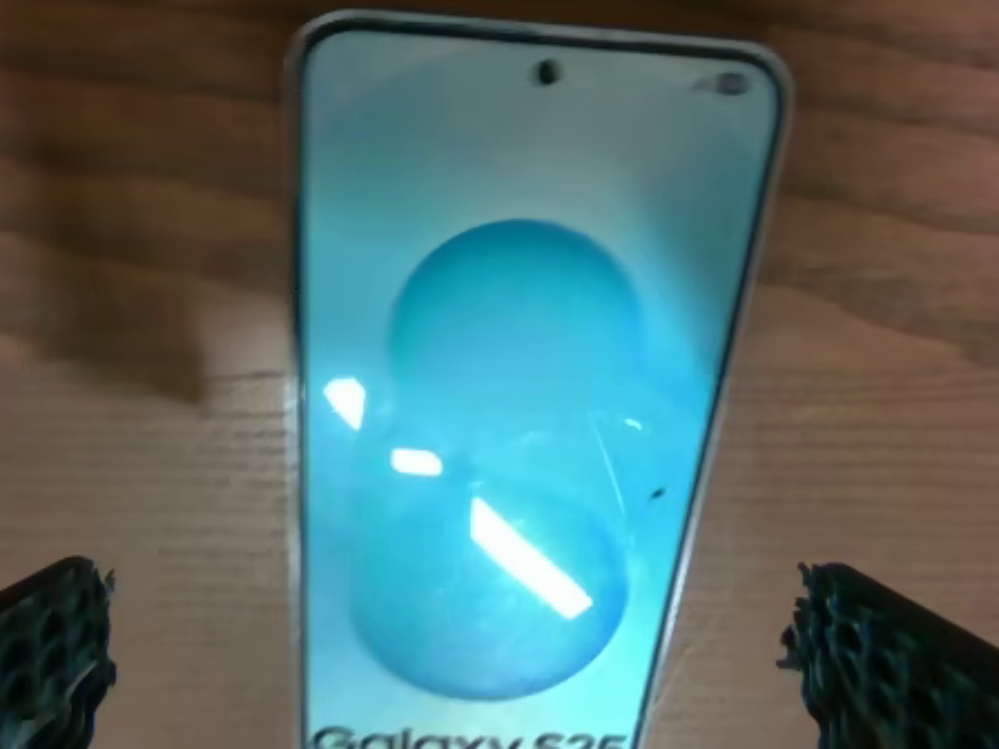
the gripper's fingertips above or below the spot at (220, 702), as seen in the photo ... above
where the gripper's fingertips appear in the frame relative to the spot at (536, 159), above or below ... below
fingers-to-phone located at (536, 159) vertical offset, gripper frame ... up: 0.05m
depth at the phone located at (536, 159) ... 0.10m
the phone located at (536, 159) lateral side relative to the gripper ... right
